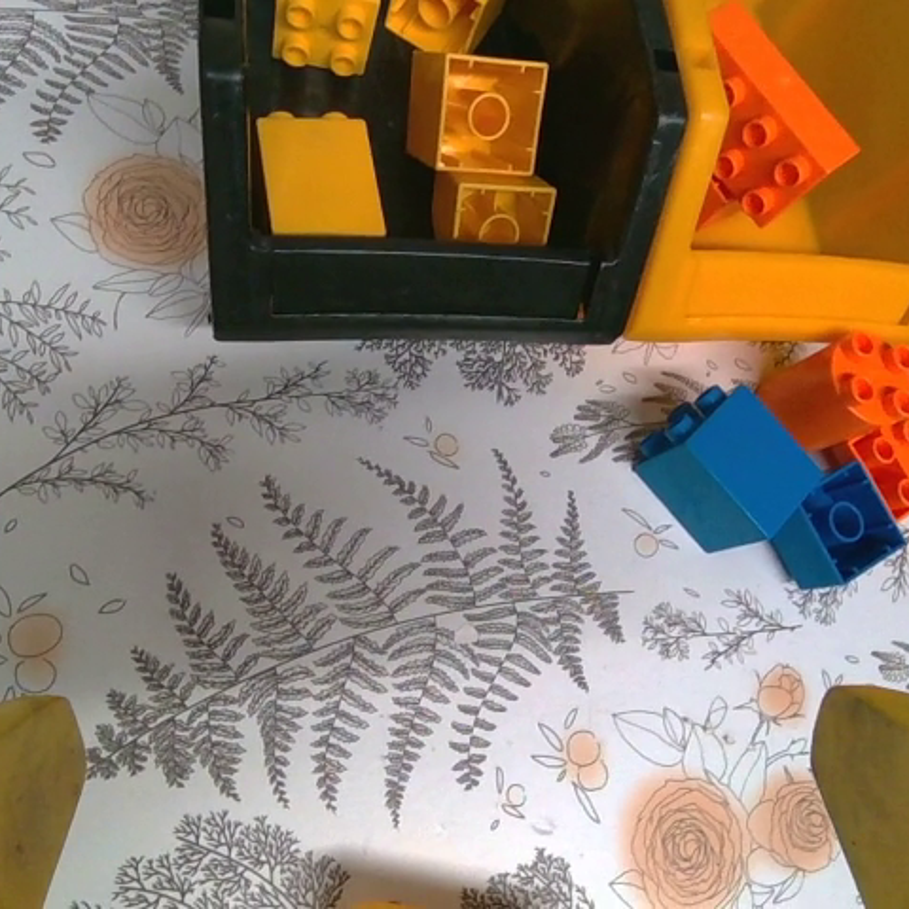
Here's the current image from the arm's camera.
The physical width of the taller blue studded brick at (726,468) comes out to 4.3 cm.
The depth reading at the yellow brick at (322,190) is 20.5 cm.
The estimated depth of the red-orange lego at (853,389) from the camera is 22.5 cm.
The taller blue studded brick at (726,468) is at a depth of 21.9 cm.
